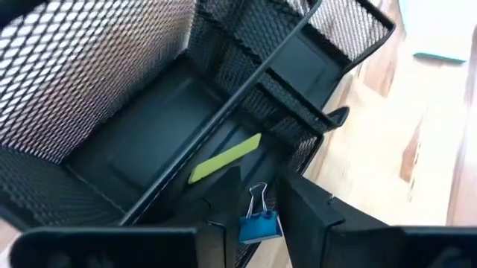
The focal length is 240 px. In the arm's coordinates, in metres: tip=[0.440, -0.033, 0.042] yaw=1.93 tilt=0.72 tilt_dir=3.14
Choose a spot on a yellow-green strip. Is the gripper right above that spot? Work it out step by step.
Yellow-green strip: at (223, 158)
Spot straight below the gripper: (231, 189)
Gap right in the picture: about -0.008 m
Gap up in the picture: about 0.019 m
Picture right, in the arm's axes = (cos(yaw), sin(yaw)) = (cos(1.93), sin(1.93)) = (-0.352, 0.936)
Picture up, in the arm's axes = (-sin(yaw), cos(yaw)) = (-0.936, -0.352)
Move = gap right * picture right + gap up * picture up = -0.008 * (-0.352, 0.936) + 0.019 * (-0.936, -0.352) = (-0.015, -0.014) m
Goal = tip + move = (0.440, -0.033) + (-0.015, -0.014) = (0.425, -0.047) m
Length of the move = sqrt((-0.015)^2 + (-0.014)^2) = 0.021 m
Lined up (within 0.02 m)? 0.021 >= 0.02, so no
